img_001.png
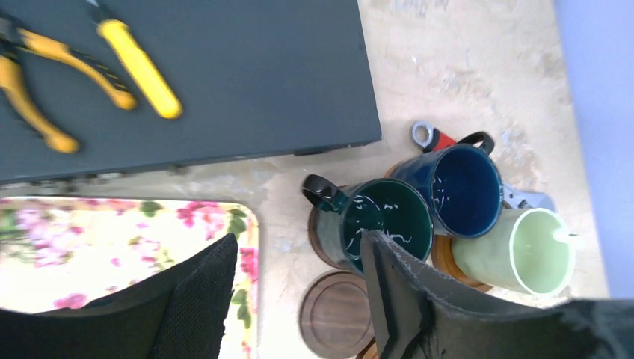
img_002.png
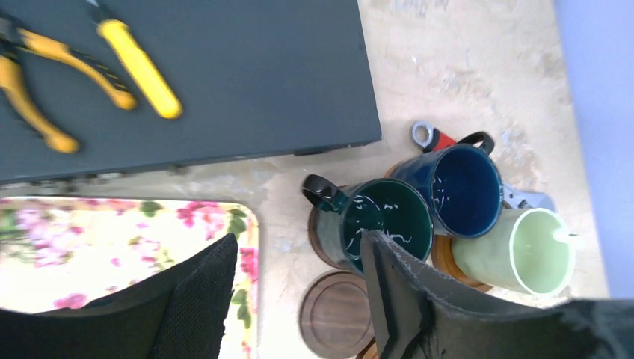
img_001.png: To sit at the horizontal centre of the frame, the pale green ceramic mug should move left.
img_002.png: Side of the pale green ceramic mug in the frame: right.
